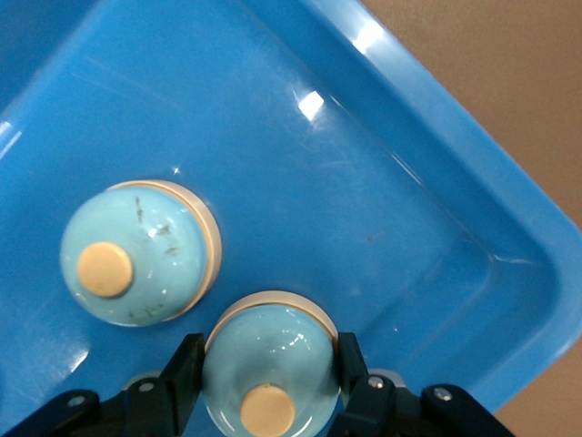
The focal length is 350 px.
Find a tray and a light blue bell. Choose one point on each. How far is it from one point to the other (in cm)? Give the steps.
Tray: at (436, 182), depth ~ 15.2 cm
Light blue bell: at (271, 350), depth ~ 13.1 cm
Difference across the image ~ 9.6 cm
Depth difference = 15.2 - 13.1 = 2.1 cm
Distance = sqrt(difference across the image**2 + depth difference**2) = sqrt(9.6**2 + 2.1**2) = 9.8 cm
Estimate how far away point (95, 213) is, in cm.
13.7
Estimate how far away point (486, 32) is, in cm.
15.6
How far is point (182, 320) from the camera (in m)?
0.174
